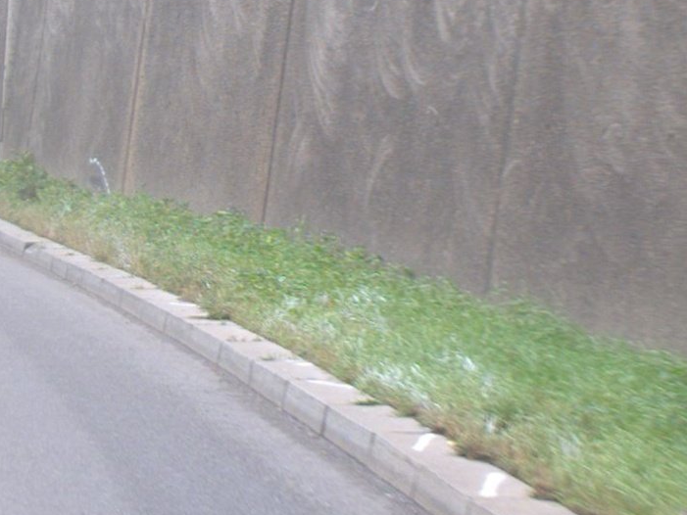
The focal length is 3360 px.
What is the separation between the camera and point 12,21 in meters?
46.7

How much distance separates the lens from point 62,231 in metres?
30.0

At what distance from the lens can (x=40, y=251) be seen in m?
28.8

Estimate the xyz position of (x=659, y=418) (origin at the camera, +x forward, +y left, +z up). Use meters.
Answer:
(12.60, -1.17, -0.59)

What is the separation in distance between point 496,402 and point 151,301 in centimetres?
898

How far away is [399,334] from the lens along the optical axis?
16697 millimetres

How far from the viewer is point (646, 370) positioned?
14159 millimetres

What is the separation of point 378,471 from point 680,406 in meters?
1.42

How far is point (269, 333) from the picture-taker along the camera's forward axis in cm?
1841

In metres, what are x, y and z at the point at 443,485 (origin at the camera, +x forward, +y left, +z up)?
(12.19, -0.36, -0.81)

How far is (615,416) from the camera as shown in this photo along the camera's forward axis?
40.1 feet

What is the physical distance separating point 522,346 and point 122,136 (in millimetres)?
20923

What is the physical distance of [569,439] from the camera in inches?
473

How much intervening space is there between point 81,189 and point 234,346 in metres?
15.6

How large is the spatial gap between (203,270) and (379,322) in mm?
4657

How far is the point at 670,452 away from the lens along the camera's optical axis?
11.5 m

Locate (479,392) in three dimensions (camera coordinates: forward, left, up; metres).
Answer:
(14.10, -0.57, -0.56)

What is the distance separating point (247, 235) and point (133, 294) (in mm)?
2112
